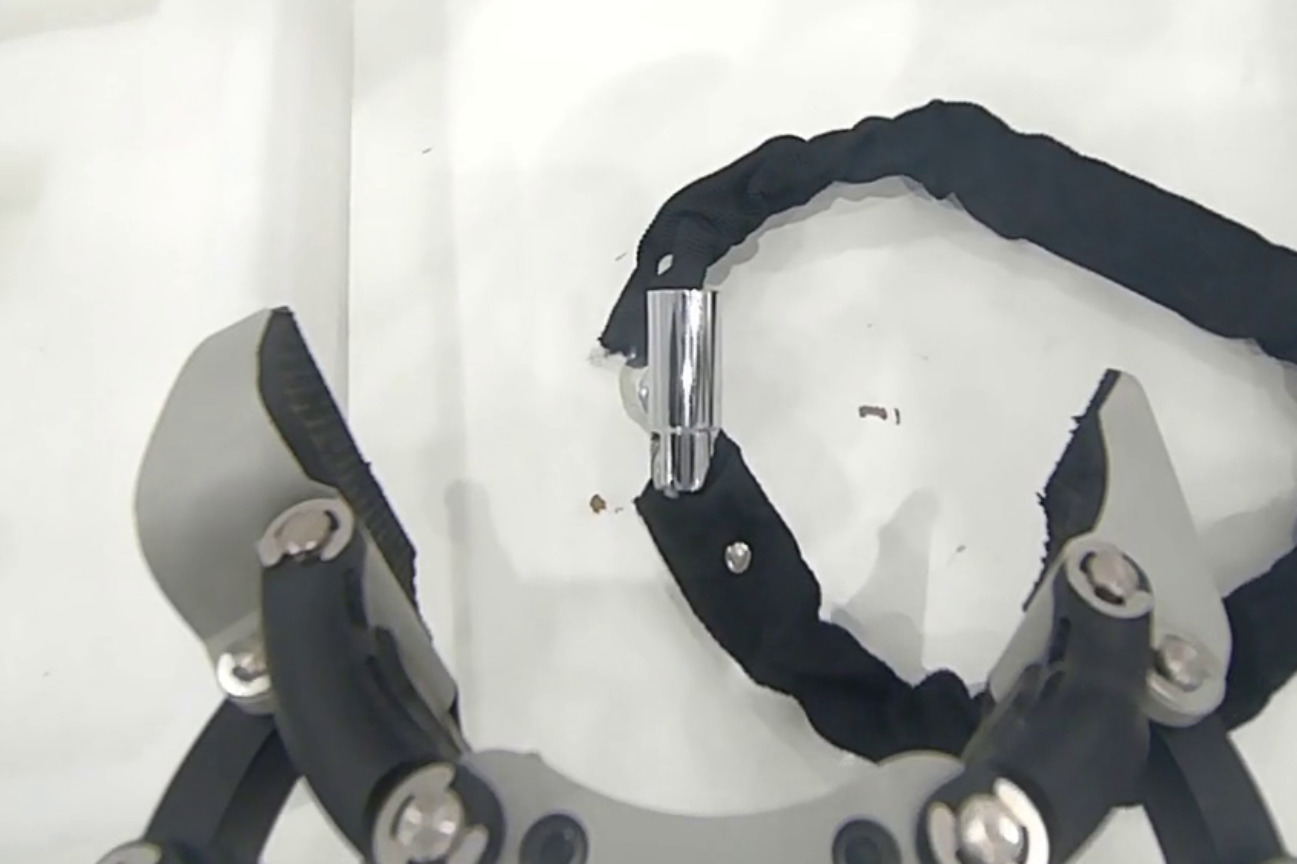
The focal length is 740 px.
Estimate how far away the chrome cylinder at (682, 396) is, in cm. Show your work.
Real size ≈ 4.9 cm
Edges: (682, 289), (682, 491)
Size in pixels = 491 - 289 = 202 px
Distance from the camera = focal length * real size / size in pixels = 740 * 4.9 / 202 = 18.0 cm
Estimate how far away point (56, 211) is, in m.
0.202
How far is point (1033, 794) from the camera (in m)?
0.066
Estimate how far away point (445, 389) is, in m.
0.214
